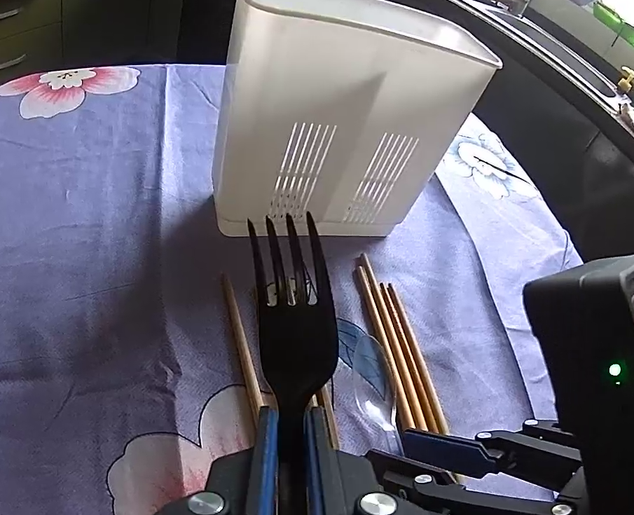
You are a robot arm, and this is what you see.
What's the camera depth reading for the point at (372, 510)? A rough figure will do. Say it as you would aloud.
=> Seven centimetres.
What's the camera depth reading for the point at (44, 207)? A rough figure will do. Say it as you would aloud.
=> Twenty-six centimetres.
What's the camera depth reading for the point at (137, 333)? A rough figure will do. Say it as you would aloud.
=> Twenty-two centimetres.
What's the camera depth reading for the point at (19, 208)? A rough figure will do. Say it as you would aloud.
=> Twenty-five centimetres.
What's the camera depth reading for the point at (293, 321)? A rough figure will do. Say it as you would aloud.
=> Thirteen centimetres.
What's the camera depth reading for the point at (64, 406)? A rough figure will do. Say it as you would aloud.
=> Eighteen centimetres.
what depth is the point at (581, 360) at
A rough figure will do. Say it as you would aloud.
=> Nine centimetres.
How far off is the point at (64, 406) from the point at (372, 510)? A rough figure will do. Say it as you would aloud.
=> Eighteen centimetres.
